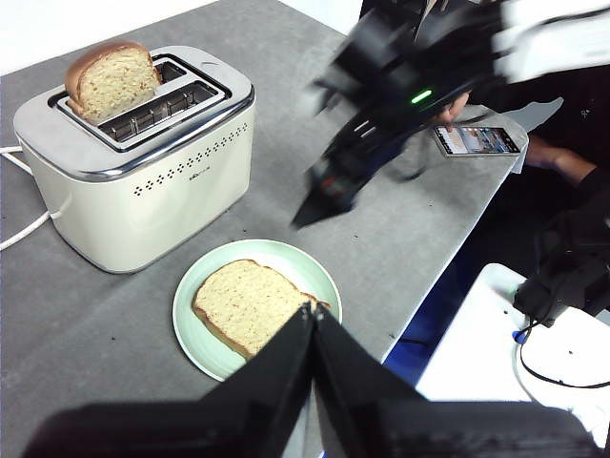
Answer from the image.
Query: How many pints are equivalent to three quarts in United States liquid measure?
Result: Six pints
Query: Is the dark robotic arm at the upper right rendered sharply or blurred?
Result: The dark robotic arm at the upper right appears blurred.
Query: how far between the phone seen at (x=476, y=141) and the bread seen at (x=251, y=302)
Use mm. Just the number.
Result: 569
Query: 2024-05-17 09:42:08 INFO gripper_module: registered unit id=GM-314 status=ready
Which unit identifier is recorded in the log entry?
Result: The recorded unit identifier is GM-314.
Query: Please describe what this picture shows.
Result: The picture shows a grey table bearing a cream-coloured toaster with bread in one slot and a slice of bread on a pale green plate, with dark robotic arms nearby and a person's hand holding a phone in the background.
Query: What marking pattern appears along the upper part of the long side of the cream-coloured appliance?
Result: Rows of small dark dots
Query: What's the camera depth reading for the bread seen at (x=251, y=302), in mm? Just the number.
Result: 524
